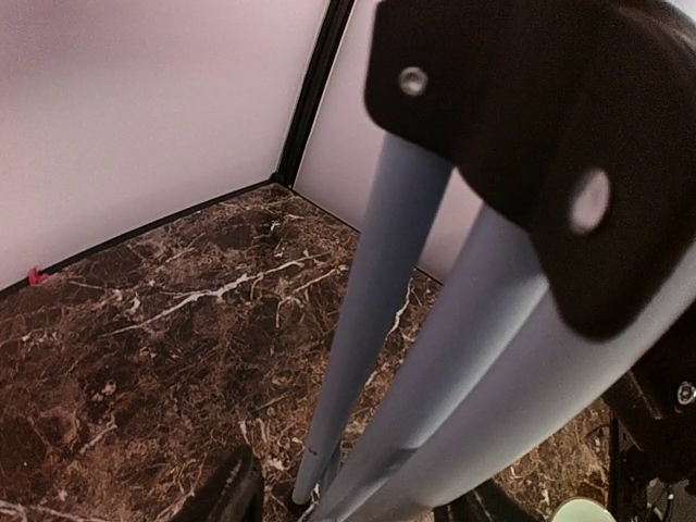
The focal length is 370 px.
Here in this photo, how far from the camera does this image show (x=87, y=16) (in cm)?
24.9

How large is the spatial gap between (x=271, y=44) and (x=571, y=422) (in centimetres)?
70.1

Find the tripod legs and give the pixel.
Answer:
(370,326)

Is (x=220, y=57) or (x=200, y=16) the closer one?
(x=200, y=16)

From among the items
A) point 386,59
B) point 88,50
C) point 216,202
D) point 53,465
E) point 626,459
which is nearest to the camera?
point 386,59

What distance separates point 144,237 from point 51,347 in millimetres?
201

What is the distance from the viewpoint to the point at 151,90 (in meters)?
0.374

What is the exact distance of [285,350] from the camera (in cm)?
38.5

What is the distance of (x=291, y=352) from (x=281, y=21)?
0.470m

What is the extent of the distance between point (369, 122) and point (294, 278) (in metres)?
0.319

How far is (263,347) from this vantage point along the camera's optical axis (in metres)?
0.379

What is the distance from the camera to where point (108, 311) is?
0.339 m

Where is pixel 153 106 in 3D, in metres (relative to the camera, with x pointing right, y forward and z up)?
(-0.225, 0.390, 0.191)

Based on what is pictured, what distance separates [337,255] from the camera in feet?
1.806

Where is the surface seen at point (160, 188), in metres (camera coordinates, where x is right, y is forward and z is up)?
(-0.249, 0.476, 0.104)

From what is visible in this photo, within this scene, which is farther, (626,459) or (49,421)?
(626,459)

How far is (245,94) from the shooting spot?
0.517m

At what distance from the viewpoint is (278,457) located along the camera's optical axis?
0.290 metres
